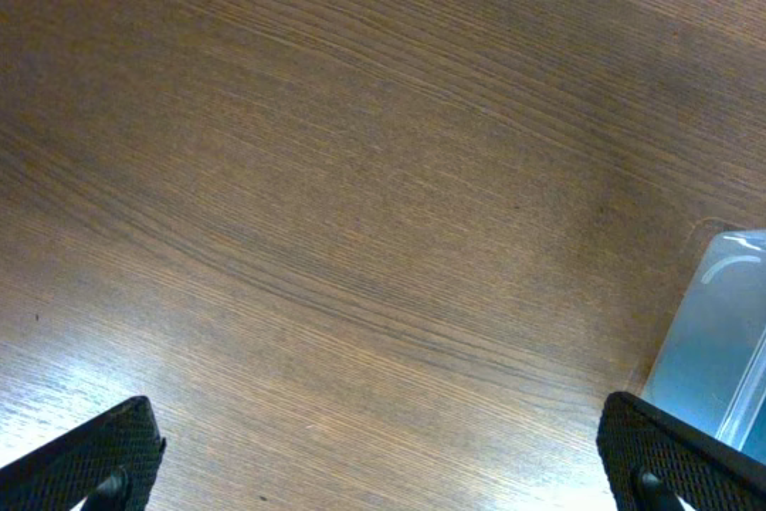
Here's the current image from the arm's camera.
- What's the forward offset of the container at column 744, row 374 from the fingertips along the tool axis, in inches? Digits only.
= 3.7
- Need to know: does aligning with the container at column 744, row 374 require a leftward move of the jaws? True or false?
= false
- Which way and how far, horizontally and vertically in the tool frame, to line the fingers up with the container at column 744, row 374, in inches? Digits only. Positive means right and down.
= (6.5, 2.7)
